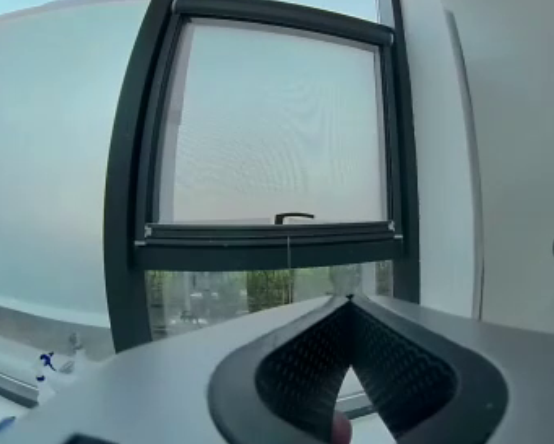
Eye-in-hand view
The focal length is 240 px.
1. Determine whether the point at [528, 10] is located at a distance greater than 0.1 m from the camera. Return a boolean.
True
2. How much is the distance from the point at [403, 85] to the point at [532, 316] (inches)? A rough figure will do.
33 in
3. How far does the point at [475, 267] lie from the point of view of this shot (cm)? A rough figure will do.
50 cm
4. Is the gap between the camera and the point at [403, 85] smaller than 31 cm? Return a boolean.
False
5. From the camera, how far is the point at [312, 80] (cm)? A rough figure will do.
82 cm
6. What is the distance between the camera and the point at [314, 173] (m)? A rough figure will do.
0.83 m
